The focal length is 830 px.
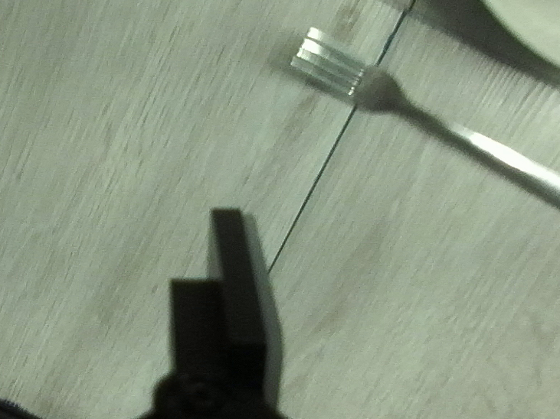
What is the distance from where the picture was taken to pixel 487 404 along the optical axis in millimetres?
511

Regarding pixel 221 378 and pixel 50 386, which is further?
pixel 50 386

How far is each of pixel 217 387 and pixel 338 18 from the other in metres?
0.38

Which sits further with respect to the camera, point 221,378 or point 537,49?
point 537,49

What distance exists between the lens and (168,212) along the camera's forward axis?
0.47 m

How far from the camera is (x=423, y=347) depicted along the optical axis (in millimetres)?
500

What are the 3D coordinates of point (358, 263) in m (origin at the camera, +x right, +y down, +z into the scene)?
(0.044, 0.031, 0.486)

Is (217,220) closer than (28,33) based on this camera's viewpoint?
Yes

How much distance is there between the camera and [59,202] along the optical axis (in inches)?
18.03

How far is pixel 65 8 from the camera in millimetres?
439

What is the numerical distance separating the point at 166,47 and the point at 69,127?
0.07m

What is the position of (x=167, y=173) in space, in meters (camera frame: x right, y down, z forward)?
(-0.064, -0.020, 0.463)

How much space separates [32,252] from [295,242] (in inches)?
5.96

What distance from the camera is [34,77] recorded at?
1.455 ft

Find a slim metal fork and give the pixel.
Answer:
(489,154)

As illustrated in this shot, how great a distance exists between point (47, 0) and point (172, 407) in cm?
37.9

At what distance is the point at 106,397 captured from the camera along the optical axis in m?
0.48

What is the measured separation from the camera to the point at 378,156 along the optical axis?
0.47 m
